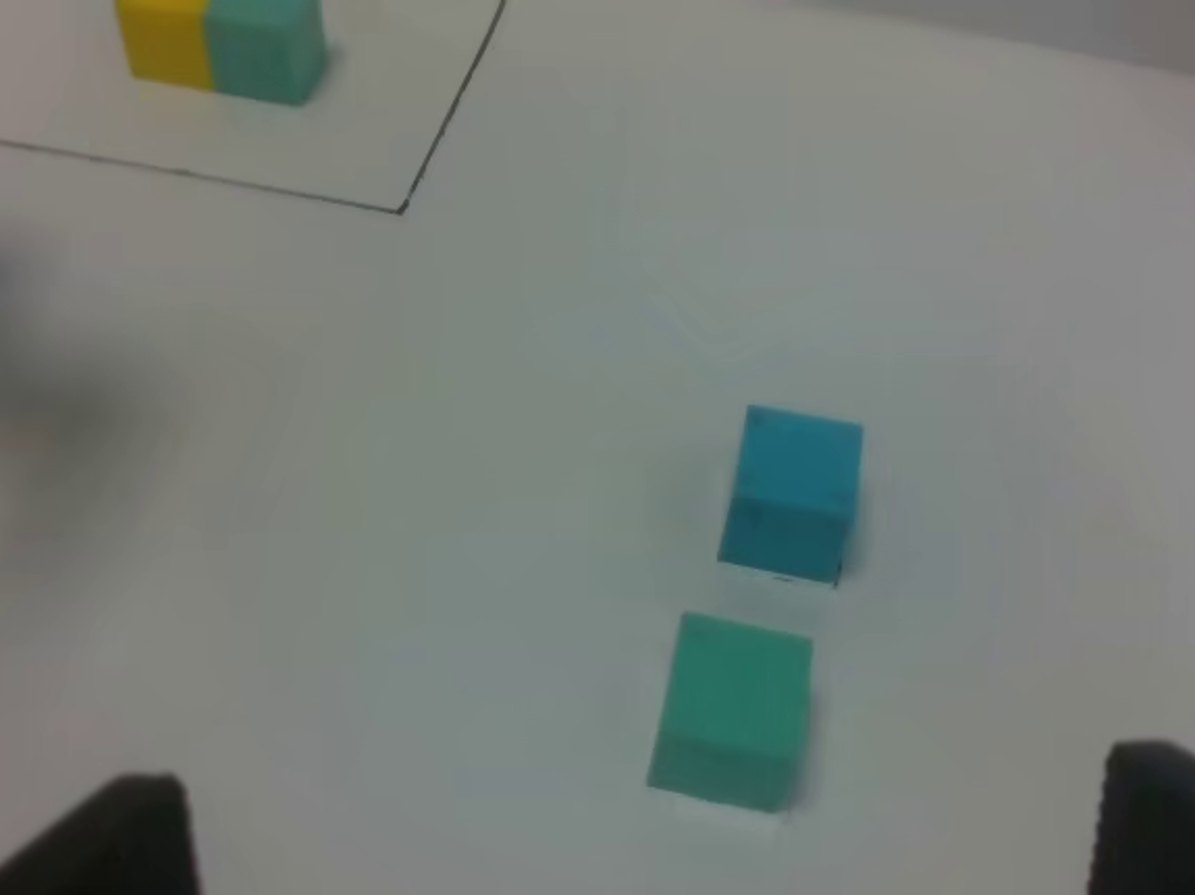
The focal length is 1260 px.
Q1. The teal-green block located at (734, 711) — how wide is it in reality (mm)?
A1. 40 mm

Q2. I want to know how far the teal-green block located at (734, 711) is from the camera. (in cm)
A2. 34.9 cm

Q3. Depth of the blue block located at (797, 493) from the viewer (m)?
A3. 0.396 m

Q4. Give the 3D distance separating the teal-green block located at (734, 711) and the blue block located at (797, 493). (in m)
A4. 0.081 m

